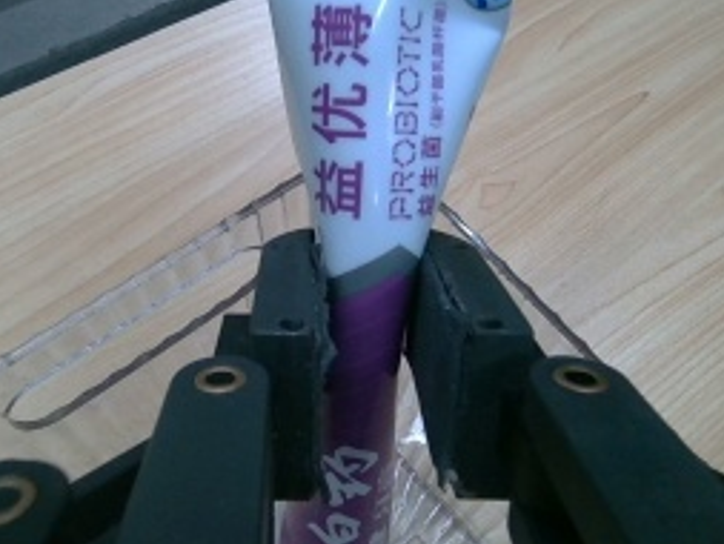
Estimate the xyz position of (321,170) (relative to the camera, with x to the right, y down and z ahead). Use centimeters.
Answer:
(-0.6, -1.5, 8.8)

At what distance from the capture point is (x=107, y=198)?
0.252 m

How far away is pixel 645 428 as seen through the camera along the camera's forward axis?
67mm

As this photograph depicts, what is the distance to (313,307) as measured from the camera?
0.082 metres

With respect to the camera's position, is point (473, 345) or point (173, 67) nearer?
point (473, 345)

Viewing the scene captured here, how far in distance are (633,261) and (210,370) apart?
0.707 feet

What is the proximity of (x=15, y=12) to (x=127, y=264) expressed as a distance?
4.351 feet

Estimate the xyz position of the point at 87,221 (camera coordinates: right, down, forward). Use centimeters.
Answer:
(-11.3, -2.1, 24.6)

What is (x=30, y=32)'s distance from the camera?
3.986 feet

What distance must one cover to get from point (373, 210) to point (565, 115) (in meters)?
0.230

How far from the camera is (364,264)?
3.60 inches

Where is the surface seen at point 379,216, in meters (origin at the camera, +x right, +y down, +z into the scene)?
(0.002, -0.008, 0.090)

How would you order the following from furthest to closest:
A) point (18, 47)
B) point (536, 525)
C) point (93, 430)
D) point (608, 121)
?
1. point (18, 47)
2. point (608, 121)
3. point (93, 430)
4. point (536, 525)

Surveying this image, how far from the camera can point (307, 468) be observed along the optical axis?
0.081 metres

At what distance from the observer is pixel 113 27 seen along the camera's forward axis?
4.059 feet

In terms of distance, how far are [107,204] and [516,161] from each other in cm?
17.6

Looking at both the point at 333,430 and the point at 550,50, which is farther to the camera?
the point at 550,50

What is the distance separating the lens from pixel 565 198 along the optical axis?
26.4cm

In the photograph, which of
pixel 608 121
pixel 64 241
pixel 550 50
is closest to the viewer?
pixel 64 241

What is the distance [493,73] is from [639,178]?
0.084 metres

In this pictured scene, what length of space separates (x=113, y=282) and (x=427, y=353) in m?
0.176

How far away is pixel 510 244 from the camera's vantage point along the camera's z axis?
250mm

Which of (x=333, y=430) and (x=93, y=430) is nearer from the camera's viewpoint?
(x=333, y=430)
